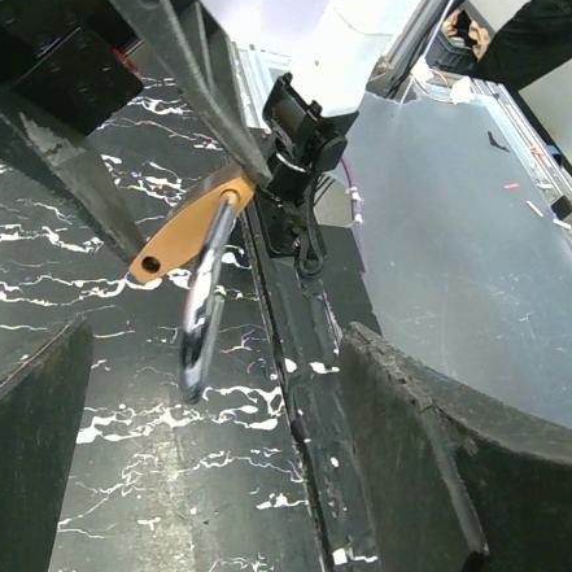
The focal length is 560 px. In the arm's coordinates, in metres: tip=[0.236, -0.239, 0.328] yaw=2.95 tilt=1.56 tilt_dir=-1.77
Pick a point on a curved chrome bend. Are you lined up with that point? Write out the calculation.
Curved chrome bend: pixel (204, 302)
Where the gripper would land, going straight down: (79, 565)
Offset right in the image ≈ -0.006 m (as if seen from straight overhead; perspective puts the point's pixel right of the landing spot)
Offset up in the image ≈ -0.002 m
Image right, in the arm's axes = (cos(yaw), sin(yaw)) = (cos(2.95), sin(2.95)) = (-0.982, 0.190)
Image up, in the arm's axes = (-sin(yaw), cos(yaw)) = (-0.190, -0.982)
Move = offset right * image right + offset up * image up = -0.006 * (-0.982, 0.190) + (-0.002) * (-0.190, -0.982) = (0.006, 0.001) m
Goal = tip + move = (0.236, -0.239) + (0.006, 0.001) = (0.242, -0.238) m
Distance to move = sqrt(0.006^2 + 0.001^2) = 0.006 m
Lined up (within 0.02 m)? 0.006 < 0.02, so yes
